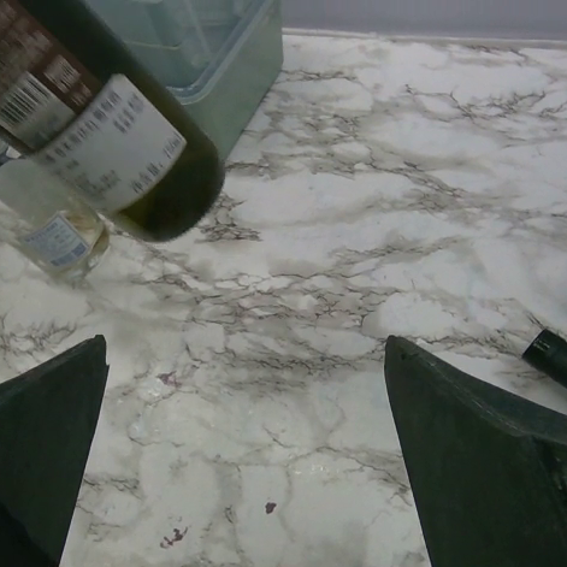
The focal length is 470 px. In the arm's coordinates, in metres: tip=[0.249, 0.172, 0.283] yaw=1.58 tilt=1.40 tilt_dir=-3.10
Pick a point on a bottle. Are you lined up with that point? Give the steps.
Bottle: pixel (33, 65)
Going straight down, the gripper lands at: (331, 479)
Error right in the image ≈ -0.077 m
Error up in the image ≈ 0.114 m
Image right, in the arm's axes = (cos(yaw), sin(yaw)) = (cos(1.58), sin(1.58)) = (-0.009, 1.000)
Image up, in the arm's axes = (-sin(yaw), cos(yaw)) = (-1.000, -0.009)
Move = error right · image right + error up · image up = -0.077 · (-0.009, 1.000) + 0.114 · (-1.000, -0.009) = (-0.113, -0.078) m
Target = tip + move = (0.249, 0.172) + (-0.113, -0.078) = (0.136, 0.094) m
Distance to move = √((-0.113)² + (-0.078)²) = 0.137 m
Lined up (within 0.02 m)? 0.137 ≥ 0.02, so no
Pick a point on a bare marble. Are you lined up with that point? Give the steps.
Bare marble: pixel (436, 194)
Going straight down, the gripper lands at: (331, 479)
Error right in the image ≈ 0.130 m
Error up in the image ≈ 0.265 m
Image right, in the arm's axes = (cos(yaw), sin(yaw)) = (cos(1.58), sin(1.58)) = (-0.009, 1.000)
Image up, in the arm's axes = (-sin(yaw), cos(yaw)) = (-1.000, -0.009)
Move = error right · image right + error up · image up = 0.130 · (-0.009, 1.000) + 0.265 · (-1.000, -0.009) = (-0.266, 0.128) m
Target = tip + move = (0.249, 0.172) + (-0.266, 0.128) = (-0.017, 0.300) m
Distance to move = √((-0.266)² + 0.128²) = 0.295 m
Lined up (within 0.02 m)? 0.295 ≥ 0.02, so no
